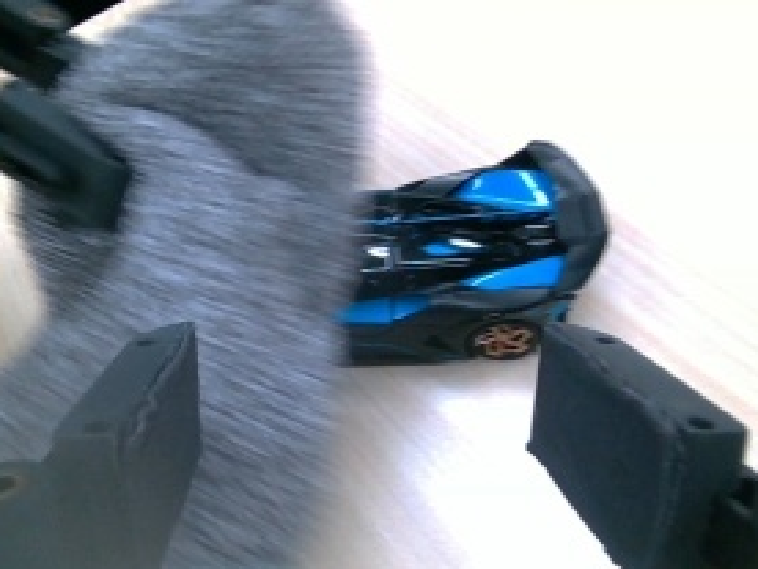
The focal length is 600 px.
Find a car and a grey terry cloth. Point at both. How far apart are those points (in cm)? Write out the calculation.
Car: pixel (484, 240), depth ≈ 18.7 cm
Grey terry cloth: pixel (221, 94), depth ≈ 15.1 cm
Difference in the image plane ≈ 8.3 cm
Depth difference = 18.7 − 15.1 = 3.6 cm
Straight-line distance = √(difference in the image plane² + depth difference²) = √(8.3² + 3.6²) = 9.0 cm
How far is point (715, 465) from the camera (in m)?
0.068
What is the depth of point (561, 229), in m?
0.179
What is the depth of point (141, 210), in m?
0.151
